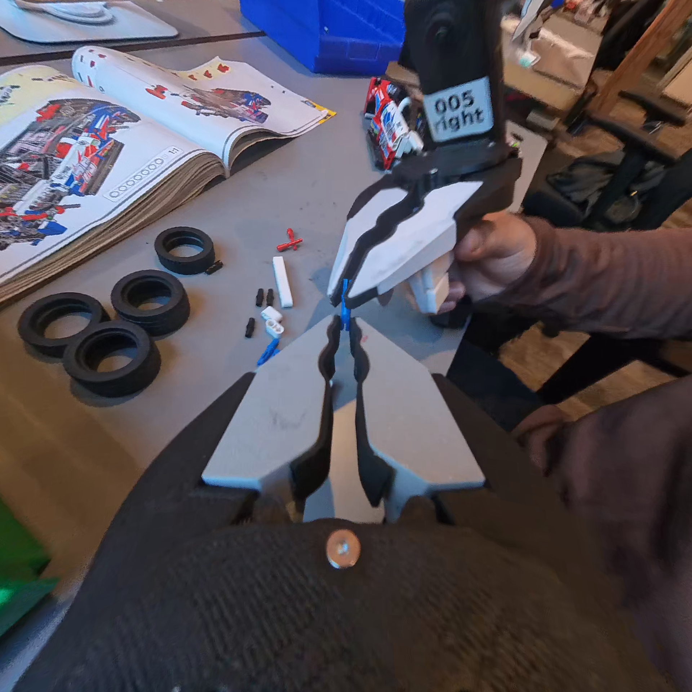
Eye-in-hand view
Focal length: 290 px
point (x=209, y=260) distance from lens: 9 inches
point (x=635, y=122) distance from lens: 129 inches
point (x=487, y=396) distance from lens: 13 inches
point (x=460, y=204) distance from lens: 6 inches
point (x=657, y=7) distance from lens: 91 inches
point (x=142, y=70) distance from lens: 12 inches
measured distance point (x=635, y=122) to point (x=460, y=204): 202 inches
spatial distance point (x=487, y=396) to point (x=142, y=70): 21 inches
